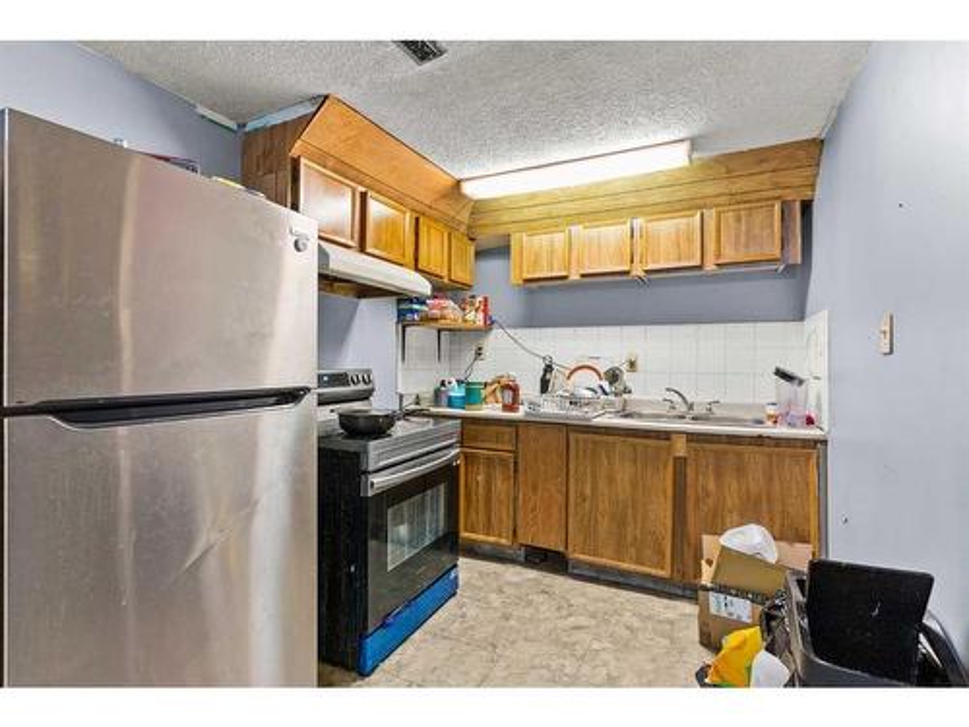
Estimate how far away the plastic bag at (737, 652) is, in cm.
142.7
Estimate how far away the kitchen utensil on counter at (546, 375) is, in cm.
330.2
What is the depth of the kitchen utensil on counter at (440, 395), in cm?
326.7
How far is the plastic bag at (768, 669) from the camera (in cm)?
113.2
